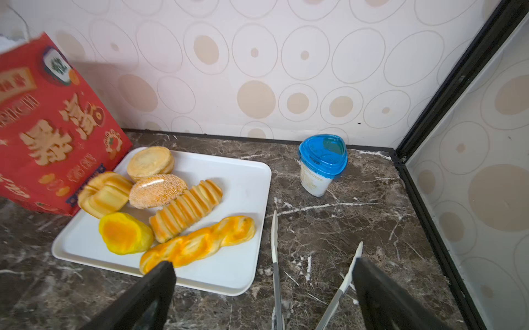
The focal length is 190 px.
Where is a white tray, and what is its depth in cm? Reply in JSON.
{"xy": [243, 183], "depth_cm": 43.9}
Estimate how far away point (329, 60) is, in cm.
40.8
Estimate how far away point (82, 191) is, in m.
0.37
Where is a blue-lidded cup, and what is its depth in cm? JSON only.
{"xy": [321, 165], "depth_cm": 34.4}
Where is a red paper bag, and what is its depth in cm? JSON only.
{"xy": [51, 128], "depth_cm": 33.2}
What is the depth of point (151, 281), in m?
0.08
